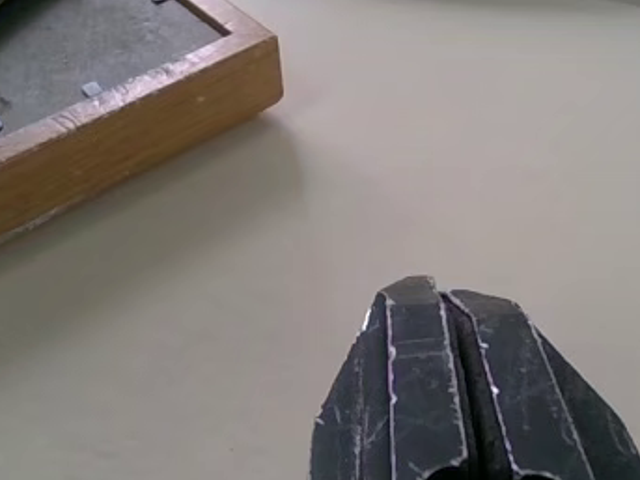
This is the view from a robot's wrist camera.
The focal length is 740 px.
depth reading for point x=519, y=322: 80 millimetres
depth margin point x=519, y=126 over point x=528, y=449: 119 millimetres
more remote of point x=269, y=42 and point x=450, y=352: Point x=269, y=42
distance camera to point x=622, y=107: 185 millimetres
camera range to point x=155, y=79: 176 millimetres
